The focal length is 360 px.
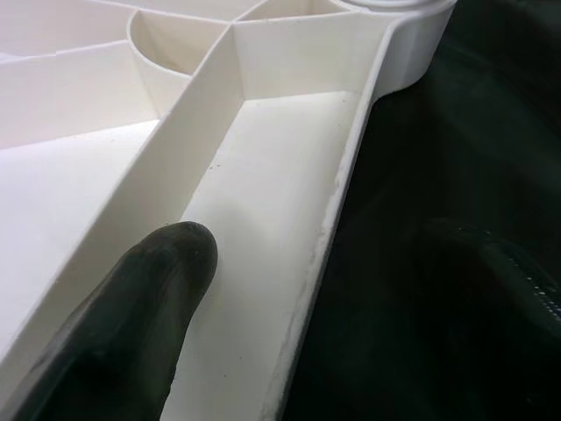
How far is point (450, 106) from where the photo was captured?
0.505ft

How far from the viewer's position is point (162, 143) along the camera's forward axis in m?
0.111

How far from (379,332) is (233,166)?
0.274ft

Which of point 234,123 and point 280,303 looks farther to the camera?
point 234,123

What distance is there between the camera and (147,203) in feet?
0.351

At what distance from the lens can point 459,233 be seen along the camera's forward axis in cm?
7.9

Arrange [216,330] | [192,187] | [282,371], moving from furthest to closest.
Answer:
[192,187] → [216,330] → [282,371]

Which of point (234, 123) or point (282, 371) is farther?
point (234, 123)

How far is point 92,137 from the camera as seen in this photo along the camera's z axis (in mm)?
163

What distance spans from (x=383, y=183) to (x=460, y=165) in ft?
0.098

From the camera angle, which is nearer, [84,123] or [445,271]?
[445,271]

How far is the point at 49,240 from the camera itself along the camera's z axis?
5.14 inches

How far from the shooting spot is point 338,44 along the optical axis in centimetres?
14.4

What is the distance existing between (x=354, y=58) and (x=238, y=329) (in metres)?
0.113

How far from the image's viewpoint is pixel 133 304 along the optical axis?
6.0 centimetres

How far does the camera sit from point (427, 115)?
15.1 cm

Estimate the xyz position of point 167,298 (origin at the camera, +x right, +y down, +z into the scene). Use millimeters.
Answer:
(-21, 17, 67)

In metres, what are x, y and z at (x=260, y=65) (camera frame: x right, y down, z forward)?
(-0.009, -0.062, 0.155)

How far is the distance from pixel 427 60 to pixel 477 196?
0.073m

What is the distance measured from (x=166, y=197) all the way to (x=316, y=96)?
0.265 feet

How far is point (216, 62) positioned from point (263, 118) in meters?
0.031

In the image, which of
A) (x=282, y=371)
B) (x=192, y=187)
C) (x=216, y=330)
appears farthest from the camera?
(x=192, y=187)

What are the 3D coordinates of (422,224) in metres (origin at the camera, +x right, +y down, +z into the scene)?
(0.040, 0.004, 0.102)
